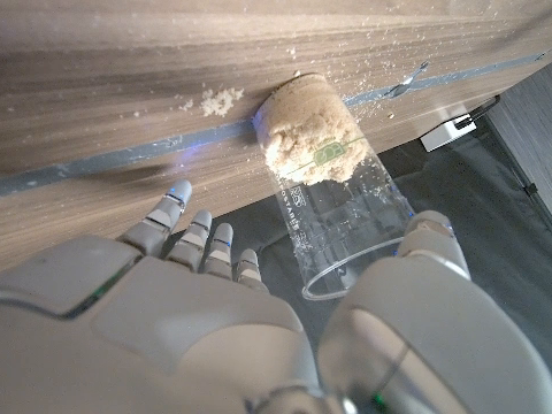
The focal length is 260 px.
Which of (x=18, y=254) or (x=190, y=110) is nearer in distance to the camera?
(x=190, y=110)

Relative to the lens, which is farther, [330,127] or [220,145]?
[220,145]

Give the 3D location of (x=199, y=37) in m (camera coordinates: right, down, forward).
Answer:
(-0.032, -0.065, 0.105)

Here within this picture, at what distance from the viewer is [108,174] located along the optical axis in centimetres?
16.0

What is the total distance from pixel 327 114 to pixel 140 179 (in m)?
0.14

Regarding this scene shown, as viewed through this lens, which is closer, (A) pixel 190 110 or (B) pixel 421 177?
(A) pixel 190 110

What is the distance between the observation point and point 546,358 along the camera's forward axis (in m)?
0.69

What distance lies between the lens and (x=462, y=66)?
0.34 metres

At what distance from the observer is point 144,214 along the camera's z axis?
0.26 m

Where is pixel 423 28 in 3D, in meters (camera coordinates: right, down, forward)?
(0.104, -0.118, 0.198)

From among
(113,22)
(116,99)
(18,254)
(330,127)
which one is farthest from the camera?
(18,254)

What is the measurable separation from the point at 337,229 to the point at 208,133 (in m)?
0.11

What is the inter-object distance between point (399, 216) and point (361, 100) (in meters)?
0.15

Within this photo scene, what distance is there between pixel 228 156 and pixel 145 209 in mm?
102

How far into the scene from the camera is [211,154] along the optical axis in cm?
20.9

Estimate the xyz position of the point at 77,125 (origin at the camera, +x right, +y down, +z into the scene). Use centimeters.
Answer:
(-9.3, -3.5, 11.2)

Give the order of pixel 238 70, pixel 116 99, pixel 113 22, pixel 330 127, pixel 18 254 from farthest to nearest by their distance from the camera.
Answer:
pixel 18 254 → pixel 330 127 → pixel 238 70 → pixel 116 99 → pixel 113 22

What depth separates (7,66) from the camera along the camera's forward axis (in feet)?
0.25

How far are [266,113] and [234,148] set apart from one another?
0.183 ft

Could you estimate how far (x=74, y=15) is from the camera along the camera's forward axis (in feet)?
0.24

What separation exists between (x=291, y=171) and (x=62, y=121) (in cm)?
12.9

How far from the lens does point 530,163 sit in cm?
160.4

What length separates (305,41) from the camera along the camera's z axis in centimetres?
14.3
